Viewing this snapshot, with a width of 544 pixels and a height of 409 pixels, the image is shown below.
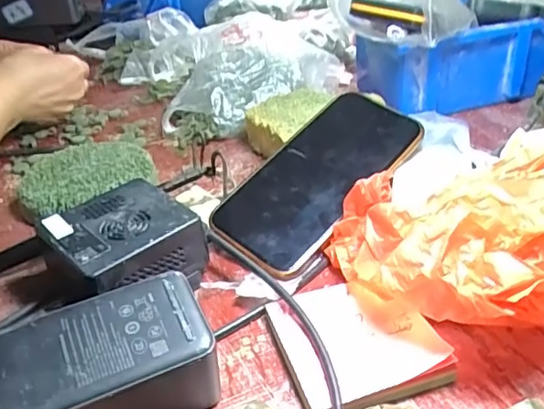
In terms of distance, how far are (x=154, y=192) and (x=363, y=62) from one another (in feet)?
1.115

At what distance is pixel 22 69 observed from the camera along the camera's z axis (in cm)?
50.3

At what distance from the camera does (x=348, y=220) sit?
361 millimetres

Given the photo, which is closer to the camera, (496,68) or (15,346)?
(15,346)

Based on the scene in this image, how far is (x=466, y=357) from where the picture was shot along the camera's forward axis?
0.289 m

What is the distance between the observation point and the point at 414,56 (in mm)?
492

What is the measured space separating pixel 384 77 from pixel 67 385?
408mm

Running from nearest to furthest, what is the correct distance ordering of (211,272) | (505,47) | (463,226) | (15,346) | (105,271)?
(15,346) < (463,226) < (105,271) < (211,272) < (505,47)

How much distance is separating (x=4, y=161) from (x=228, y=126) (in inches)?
8.32

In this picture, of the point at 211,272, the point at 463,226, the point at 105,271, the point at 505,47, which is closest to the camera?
the point at 463,226

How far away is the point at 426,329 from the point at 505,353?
0.043 meters

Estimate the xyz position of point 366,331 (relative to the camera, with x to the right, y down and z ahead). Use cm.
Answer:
(5.1, 6.8, 29.7)

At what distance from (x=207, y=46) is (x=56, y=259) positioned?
296mm

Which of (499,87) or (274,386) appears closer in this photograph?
(274,386)

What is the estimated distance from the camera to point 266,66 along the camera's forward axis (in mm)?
540

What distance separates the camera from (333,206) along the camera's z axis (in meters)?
0.373

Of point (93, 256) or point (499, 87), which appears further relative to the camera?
point (499, 87)

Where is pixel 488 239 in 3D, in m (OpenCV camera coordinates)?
(0.105, 0.017, 0.269)

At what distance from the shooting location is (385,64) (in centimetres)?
52.3

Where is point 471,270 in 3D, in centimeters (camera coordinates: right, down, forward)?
(9.5, 3.2, 26.5)

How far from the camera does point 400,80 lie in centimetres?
50.7

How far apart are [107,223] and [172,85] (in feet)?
1.181

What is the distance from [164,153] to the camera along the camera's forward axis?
1.727 feet
